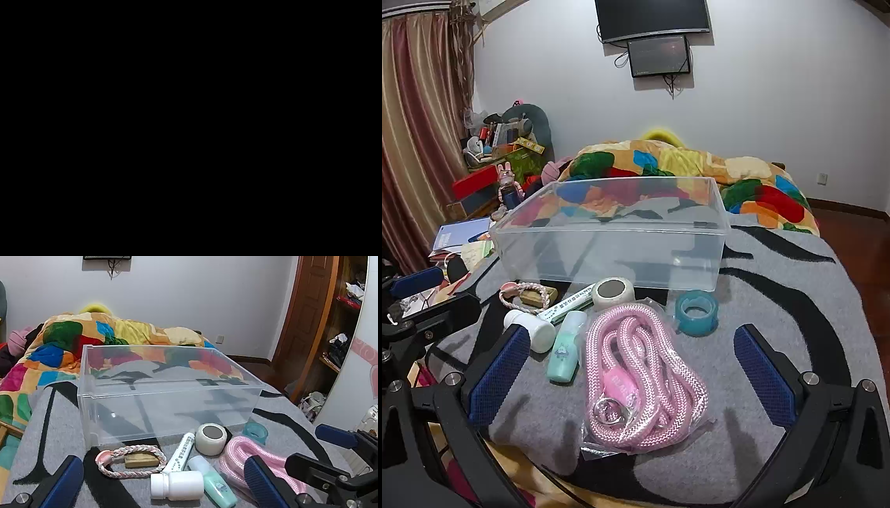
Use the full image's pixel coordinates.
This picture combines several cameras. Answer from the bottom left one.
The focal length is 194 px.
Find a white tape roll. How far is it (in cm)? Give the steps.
Position in the image: (210, 438)
Edges: (195, 440), (227, 440)
Size in pixels = 227 - 195 = 32 px
Real size: about 4.0 cm
Distance = focal length * real size / size in pixels = 194 * 4.0 / 32 = 24.2 cm
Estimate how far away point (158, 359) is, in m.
0.352
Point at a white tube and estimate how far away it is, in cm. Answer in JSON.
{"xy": [181, 452], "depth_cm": 21.5}
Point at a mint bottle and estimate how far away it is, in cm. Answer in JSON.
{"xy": [216, 487], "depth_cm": 17.6}
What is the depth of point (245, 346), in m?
2.180
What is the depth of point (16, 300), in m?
1.152
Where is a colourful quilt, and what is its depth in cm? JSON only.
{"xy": [101, 337], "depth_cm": 73.1}
